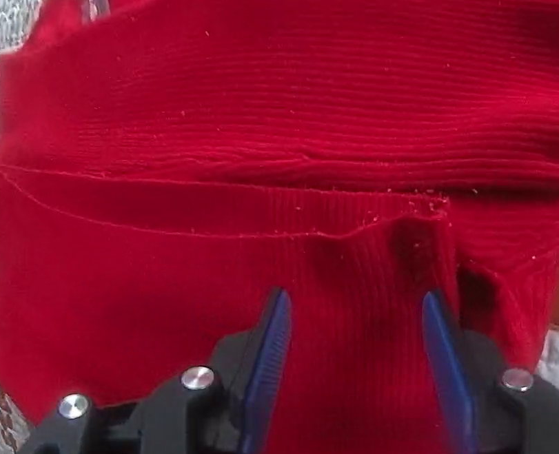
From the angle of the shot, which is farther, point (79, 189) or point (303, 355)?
point (79, 189)

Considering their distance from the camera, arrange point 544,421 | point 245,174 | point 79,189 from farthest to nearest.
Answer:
point 79,189, point 245,174, point 544,421

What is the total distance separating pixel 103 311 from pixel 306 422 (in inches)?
5.16

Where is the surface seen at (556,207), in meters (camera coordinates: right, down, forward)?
(0.086, -0.005, 0.112)

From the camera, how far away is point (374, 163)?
142 mm

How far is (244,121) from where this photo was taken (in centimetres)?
17.5

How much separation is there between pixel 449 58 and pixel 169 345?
0.171 m

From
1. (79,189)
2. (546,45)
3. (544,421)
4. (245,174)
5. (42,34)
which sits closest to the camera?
(544,421)

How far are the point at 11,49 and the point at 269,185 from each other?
0.414 meters

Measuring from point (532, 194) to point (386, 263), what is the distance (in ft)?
0.172

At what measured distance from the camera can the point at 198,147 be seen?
0.183m

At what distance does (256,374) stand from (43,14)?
386 millimetres

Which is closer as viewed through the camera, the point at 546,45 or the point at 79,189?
the point at 546,45

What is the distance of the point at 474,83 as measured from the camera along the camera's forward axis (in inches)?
5.06

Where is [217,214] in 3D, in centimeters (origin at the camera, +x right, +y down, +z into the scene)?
(-2.6, -0.5, 17.4)

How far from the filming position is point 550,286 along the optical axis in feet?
0.377

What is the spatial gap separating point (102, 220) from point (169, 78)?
3.31 inches

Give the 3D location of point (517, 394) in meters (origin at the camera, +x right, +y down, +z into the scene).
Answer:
(0.043, 0.033, 0.067)

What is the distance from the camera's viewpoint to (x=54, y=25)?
0.298 metres

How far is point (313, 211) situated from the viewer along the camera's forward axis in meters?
0.151

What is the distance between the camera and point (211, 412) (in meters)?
0.078

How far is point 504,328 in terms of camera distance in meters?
0.114

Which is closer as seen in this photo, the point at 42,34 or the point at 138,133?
the point at 138,133
